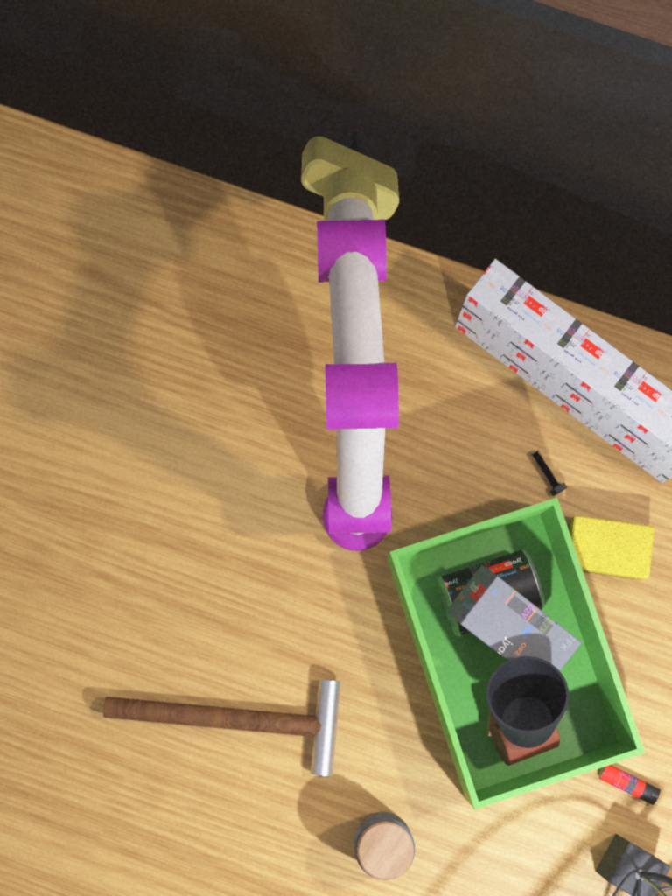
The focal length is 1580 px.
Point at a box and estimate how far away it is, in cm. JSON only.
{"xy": [510, 621], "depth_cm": 175.6}
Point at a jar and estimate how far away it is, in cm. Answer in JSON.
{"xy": [384, 845], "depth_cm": 175.8}
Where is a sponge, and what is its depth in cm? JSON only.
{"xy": [612, 547], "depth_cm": 186.5}
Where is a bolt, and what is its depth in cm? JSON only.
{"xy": [549, 475], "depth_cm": 190.1}
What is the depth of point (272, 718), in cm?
185.2
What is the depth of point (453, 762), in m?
1.868
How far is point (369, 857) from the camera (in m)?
1.756
